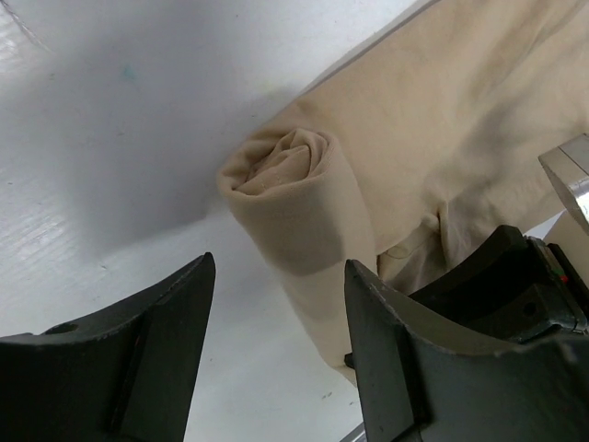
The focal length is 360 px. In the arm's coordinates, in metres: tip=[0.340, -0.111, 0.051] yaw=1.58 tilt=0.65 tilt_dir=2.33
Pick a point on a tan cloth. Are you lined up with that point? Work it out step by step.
Tan cloth: pixel (403, 158)
Going straight down, the gripper lands at: (267, 253)
Error right in the image ≈ 0.095 m
Error up in the image ≈ 0.025 m
Image right, in the arm's axes = (cos(yaw), sin(yaw)) = (cos(1.58), sin(1.58)) = (-0.009, 1.000)
Image up, in the arm's axes = (-sin(yaw), cos(yaw)) = (-1.000, -0.009)
Move = error right × image right + error up × image up = 0.095 × (-0.009, 1.000) + 0.025 × (-1.000, -0.009) = (-0.026, 0.095) m
Goal = tip + move = (0.340, -0.111) + (-0.026, 0.095) = (0.314, -0.016) m
Length of the move = √((-0.026)² + 0.095²) = 0.098 m
Lined up (within 0.02 m)? 0.098 ≥ 0.02, so no
